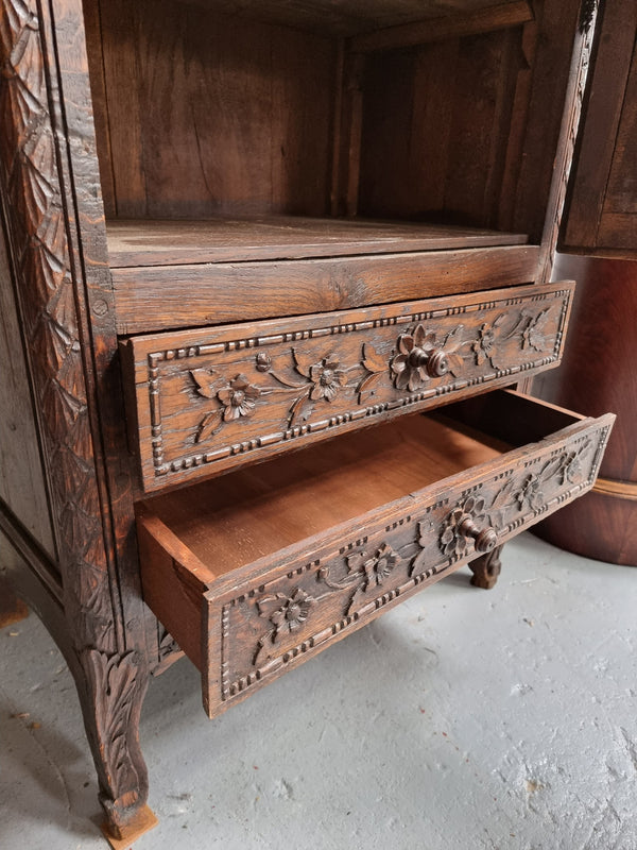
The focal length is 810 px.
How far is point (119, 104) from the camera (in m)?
1.05
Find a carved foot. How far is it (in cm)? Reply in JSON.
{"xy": [117, 738], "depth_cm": 84.2}
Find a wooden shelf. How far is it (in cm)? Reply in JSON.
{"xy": [281, 238], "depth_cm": 85.1}
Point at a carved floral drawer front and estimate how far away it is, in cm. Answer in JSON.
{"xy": [362, 562], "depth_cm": 78.2}
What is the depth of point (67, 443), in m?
0.70
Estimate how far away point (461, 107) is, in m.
1.13
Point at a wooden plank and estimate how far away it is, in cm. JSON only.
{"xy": [307, 284], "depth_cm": 78.2}
